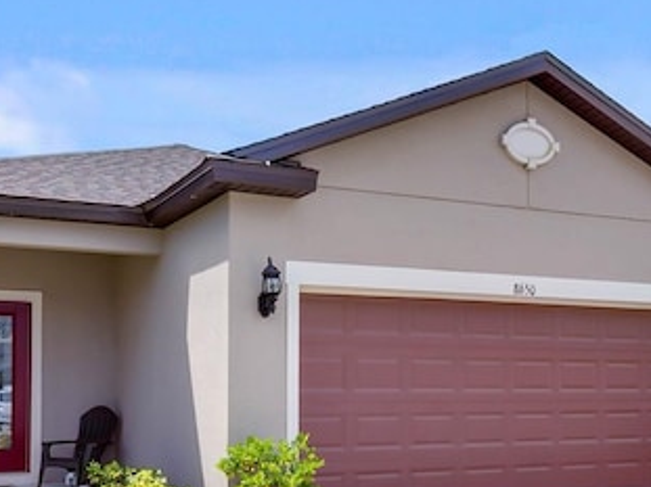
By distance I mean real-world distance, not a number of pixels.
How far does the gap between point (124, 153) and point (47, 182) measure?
137 inches

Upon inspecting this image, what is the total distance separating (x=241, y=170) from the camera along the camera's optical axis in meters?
7.52

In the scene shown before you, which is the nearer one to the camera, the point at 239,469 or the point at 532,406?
the point at 239,469

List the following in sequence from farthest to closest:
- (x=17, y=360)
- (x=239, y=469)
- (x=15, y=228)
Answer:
1. (x=17, y=360)
2. (x=15, y=228)
3. (x=239, y=469)

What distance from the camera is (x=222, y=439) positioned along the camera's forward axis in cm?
742

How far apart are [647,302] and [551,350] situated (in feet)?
4.46

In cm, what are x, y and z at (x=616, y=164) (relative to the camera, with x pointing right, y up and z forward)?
(325, 88, 1008)

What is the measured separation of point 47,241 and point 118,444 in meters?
3.09

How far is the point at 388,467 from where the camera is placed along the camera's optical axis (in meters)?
8.47

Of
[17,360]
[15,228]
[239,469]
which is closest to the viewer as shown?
[239,469]

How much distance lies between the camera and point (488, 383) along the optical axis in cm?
916

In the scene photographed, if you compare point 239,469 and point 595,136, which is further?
point 595,136

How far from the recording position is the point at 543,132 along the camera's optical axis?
9.51m

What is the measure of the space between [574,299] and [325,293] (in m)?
3.06

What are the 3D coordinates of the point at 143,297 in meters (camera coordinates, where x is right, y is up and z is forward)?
(-2.18, -0.65, 9.78)

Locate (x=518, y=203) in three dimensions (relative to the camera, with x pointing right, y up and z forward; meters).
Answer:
(2.03, 0.41, 9.37)

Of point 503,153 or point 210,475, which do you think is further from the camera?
point 503,153

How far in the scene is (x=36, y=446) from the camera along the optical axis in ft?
32.3

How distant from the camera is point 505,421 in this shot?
9222 millimetres

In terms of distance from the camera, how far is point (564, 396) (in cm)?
964

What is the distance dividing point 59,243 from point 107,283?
211 centimetres

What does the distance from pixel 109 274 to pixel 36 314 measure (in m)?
1.11

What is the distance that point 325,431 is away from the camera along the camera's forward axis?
8114 mm
